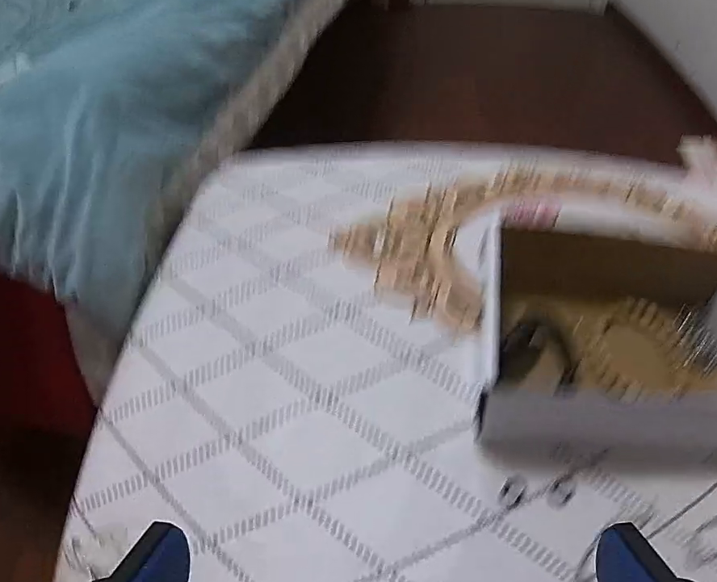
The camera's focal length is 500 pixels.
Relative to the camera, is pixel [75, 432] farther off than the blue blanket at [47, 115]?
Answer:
Yes
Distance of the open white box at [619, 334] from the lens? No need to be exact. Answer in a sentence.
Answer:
In camera coordinates, the open white box at [619, 334] has a depth of 31 centimeters.
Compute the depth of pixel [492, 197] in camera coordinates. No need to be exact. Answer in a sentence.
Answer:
From where the picture was taken, pixel [492, 197] is about 41 centimeters away.
